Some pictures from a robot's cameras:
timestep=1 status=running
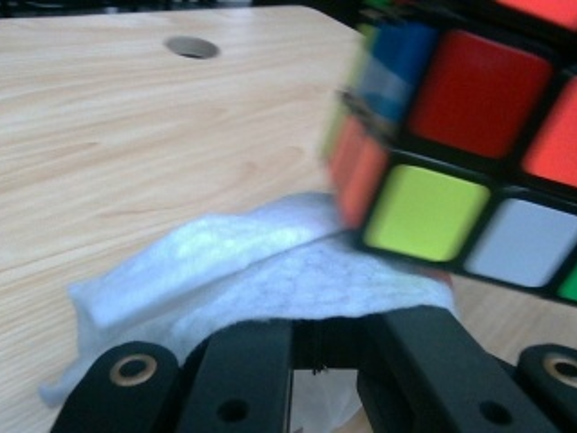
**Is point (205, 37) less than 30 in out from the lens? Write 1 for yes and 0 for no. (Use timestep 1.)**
1

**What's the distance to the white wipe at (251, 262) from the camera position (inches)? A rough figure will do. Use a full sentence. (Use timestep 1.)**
Relative to the camera, the white wipe at (251, 262) sits at a depth of 3 in.

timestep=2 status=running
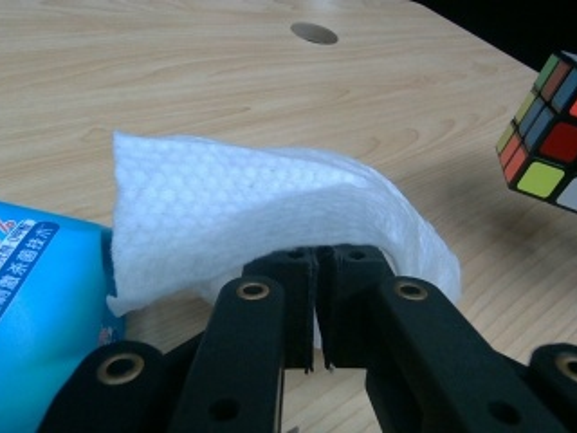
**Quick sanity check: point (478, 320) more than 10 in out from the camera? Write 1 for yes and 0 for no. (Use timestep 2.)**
0

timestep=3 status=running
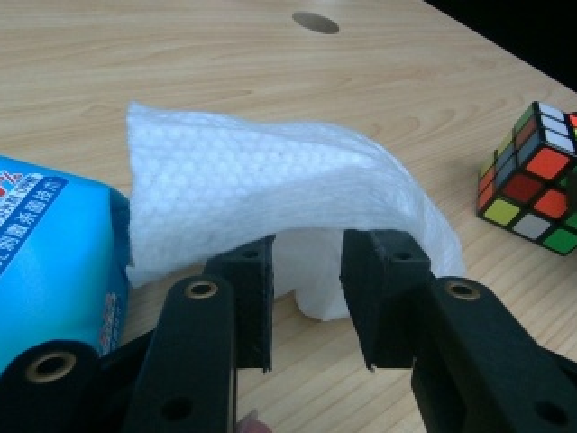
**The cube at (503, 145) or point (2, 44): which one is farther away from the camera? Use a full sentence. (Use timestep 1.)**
Comparing how far the cube at (503, 145) and point (2, 44) are from the camera, the farther is point (2, 44).

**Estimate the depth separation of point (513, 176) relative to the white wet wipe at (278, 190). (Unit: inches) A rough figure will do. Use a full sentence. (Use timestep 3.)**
With the white wet wipe at (278, 190) set to zero depth, point (513, 176) sits at 5 in.

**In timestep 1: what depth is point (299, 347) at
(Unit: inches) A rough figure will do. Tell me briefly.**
Looking through the camera, point (299, 347) is about 4 in away.

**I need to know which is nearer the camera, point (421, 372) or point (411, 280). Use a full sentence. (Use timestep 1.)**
Measured from the camera, the closer of point (421, 372) and point (411, 280) is point (421, 372).

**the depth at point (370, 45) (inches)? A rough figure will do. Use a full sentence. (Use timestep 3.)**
As far as I can tell, point (370, 45) is 15 in from the camera.

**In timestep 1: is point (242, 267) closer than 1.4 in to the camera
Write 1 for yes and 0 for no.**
0

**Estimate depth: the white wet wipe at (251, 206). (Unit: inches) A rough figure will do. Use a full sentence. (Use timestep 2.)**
The white wet wipe at (251, 206) sits 4 in from the camera.

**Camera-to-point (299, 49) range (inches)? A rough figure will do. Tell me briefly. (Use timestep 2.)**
Along the camera's viewing axis, point (299, 49) is 14 in out.

